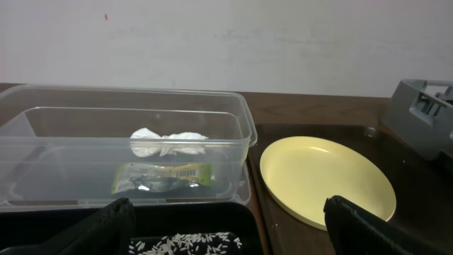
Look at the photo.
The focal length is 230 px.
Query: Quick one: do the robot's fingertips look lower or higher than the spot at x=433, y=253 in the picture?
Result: The robot's fingertips are higher in the picture.
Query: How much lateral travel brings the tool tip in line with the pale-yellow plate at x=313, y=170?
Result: Roughly 13.4cm to the right for the pale-yellow plate at x=313, y=170.
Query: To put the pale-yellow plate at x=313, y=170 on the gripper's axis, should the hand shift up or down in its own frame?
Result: For pointing at the pale-yellow plate at x=313, y=170, the required vertical shift in the tool frame is down.
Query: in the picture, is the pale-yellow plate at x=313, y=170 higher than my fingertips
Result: Yes.
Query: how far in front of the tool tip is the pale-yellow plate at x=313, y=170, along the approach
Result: 22.4cm ahead.
